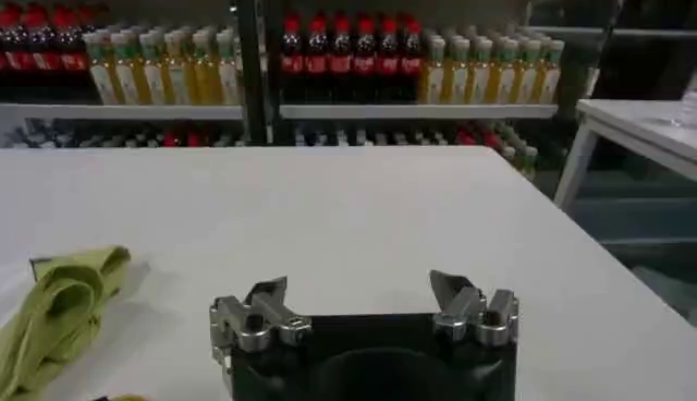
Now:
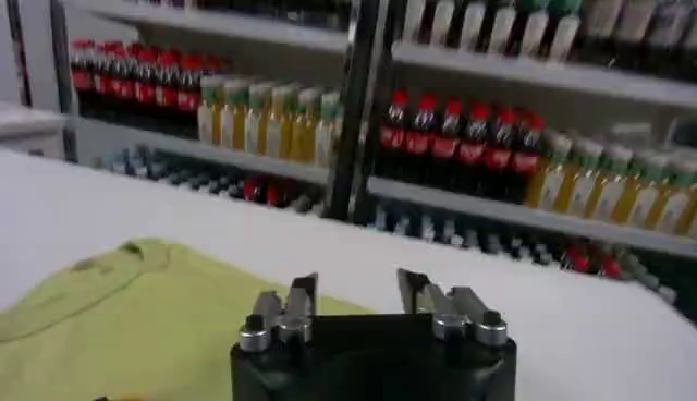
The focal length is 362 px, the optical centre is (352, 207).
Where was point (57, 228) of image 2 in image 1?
[27, 209]
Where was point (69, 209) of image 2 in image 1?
[27, 195]
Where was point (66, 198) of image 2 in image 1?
[19, 188]
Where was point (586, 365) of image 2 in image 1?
[423, 206]
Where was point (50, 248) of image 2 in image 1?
[33, 223]
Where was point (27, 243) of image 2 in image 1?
[12, 223]
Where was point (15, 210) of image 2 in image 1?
out of view
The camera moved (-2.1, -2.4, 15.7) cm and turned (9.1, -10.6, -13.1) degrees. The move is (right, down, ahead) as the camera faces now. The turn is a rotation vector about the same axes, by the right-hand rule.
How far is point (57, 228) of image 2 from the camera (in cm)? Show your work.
In image 1: (27, 209)
Lens distortion: small
With the camera's turn undone = (27, 209) rotated by (-9.1, 10.6, 13.1) degrees = (132, 205)
Disparity in x = 132 - 57 = 75 px
Pixels from centre = 132 - 352 = -220 px
Depth = (focal length × move right - pixels from centre × move ahead) / disparity = (362 × (-2.1) - (-220) × 15.7) / 75 = (-760.2 - (-3454)) / 75 = 2693.8 / 75 = 35.9 cm
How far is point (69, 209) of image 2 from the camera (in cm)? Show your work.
In image 1: (27, 195)
Lens distortion: small
With the camera's turn undone = (27, 195) rotated by (-9.1, 10.6, 13.1) degrees = (136, 193)
Disparity in x = 136 - 69 = 67 px
Pixels from centre = 136 - 352 = -216 px
Depth = (focal length × move right - pixels from centre × move ahead) / disparity = (362 × (-2.1) - (-216) × 15.7) / 67 = (-760.2 - (-3391.2)) / 67 = 2631 / 67 = 39.3 cm
